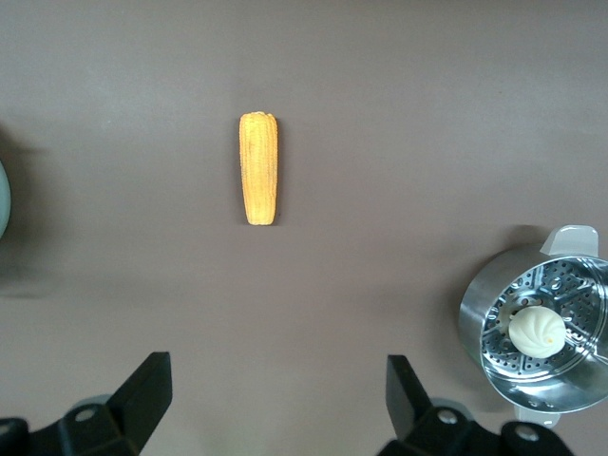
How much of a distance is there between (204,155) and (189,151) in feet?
0.07

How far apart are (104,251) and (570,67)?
0.73 meters

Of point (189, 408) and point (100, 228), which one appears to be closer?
point (100, 228)

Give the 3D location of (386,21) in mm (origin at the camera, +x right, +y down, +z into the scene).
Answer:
(109, -285, 500)

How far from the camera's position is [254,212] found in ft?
1.69

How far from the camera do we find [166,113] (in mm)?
524

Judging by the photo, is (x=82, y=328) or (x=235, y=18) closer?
(x=235, y=18)

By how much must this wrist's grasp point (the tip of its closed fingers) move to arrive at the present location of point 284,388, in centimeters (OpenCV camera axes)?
(-2.6, 20.6, 44.9)

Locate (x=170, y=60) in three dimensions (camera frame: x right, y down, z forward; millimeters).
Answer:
(-190, -236, 509)

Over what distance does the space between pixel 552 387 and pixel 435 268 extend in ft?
0.91

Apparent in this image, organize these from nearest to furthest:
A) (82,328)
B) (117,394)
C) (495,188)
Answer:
1. (117,394)
2. (495,188)
3. (82,328)

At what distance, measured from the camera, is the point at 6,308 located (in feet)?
1.91

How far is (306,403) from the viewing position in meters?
0.62

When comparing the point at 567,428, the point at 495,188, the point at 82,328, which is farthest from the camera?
the point at 567,428

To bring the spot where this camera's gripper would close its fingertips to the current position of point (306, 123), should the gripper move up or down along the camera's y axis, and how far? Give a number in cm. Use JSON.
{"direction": "up", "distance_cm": 21.1}

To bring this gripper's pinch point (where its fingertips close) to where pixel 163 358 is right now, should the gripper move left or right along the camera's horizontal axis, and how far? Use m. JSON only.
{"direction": "left", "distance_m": 0.045}

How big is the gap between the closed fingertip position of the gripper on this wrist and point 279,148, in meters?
0.41

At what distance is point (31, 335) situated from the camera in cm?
59.2

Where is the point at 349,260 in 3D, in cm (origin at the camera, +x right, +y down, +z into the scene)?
(6.6, 4.8, 56.9)

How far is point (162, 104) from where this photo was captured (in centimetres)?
52.1

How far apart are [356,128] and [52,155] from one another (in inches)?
17.58

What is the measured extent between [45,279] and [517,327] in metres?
0.74

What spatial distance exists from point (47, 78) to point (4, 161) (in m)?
0.14

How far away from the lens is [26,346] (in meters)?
0.59

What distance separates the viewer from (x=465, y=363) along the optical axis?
60.5 cm

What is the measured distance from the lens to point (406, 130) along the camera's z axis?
1.738ft

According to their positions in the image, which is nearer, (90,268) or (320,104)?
(320,104)
